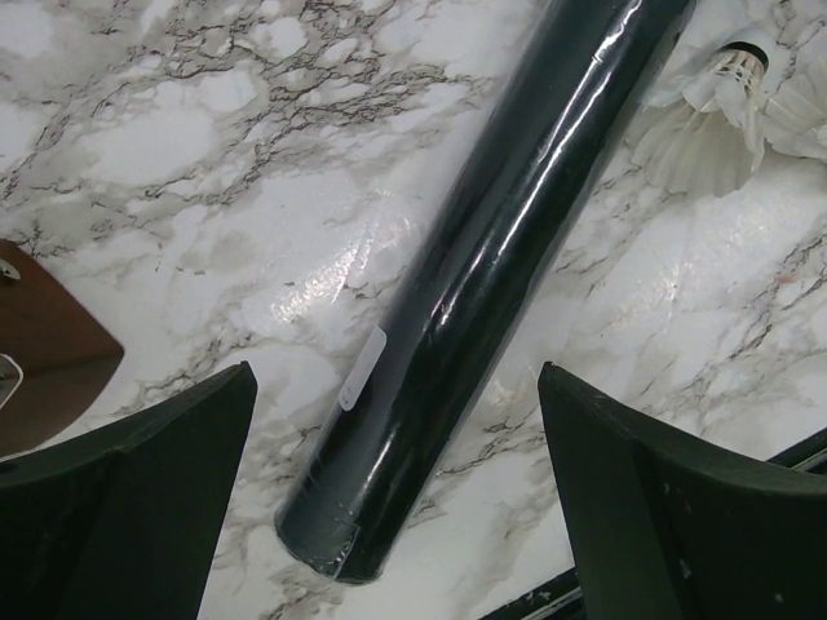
Sweeping the black tube farther from the white feathered shuttlecock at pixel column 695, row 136: fingers go on which side of the black tube, left or right, in the camera view? right
To carry something from the white feathered shuttlecock over to the black tube, which direction in the camera image does the arm travel, right or left? left
